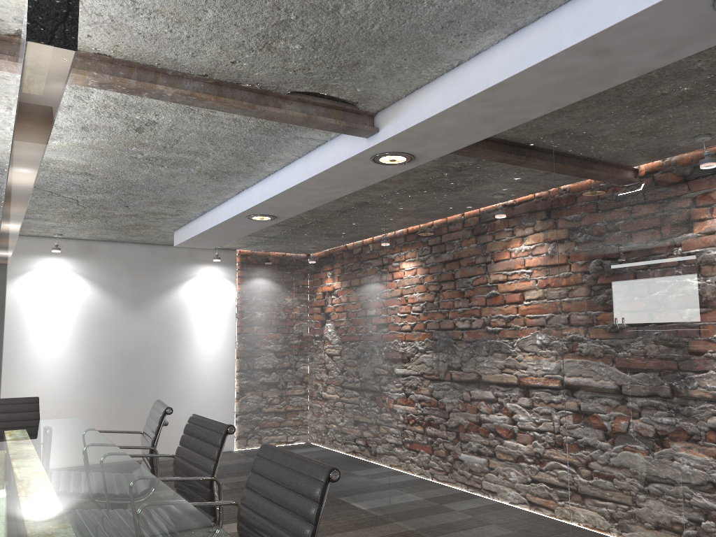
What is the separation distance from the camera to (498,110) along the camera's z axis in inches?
91.1

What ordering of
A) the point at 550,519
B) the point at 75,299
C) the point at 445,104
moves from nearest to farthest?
the point at 445,104, the point at 550,519, the point at 75,299

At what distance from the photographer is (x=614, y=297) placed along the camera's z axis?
2678 mm

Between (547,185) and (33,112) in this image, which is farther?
(547,185)

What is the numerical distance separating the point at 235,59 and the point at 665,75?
1604 millimetres

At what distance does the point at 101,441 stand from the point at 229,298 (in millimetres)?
3881

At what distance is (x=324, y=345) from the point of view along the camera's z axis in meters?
4.93

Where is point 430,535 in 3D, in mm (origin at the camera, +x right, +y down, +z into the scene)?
(429, 1581, 3674)

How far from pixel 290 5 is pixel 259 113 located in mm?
678

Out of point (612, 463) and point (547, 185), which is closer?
point (612, 463)

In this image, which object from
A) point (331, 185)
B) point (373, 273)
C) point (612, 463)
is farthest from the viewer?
point (373, 273)

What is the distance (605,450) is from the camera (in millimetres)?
2677

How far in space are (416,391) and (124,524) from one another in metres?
2.49

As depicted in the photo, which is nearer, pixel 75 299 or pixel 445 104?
pixel 445 104

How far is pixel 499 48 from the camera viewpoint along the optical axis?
6.79 ft

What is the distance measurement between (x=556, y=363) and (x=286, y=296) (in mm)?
3121

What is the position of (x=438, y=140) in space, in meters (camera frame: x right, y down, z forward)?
(0.35, -0.55, 2.66)

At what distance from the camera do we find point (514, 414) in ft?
10.3

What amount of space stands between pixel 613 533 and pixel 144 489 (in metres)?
1.93

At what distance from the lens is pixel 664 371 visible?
246 centimetres

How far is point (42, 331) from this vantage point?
5.75 metres

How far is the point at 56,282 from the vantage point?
5857mm

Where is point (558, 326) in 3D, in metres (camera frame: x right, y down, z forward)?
(0.95, 0.28, 2.93)
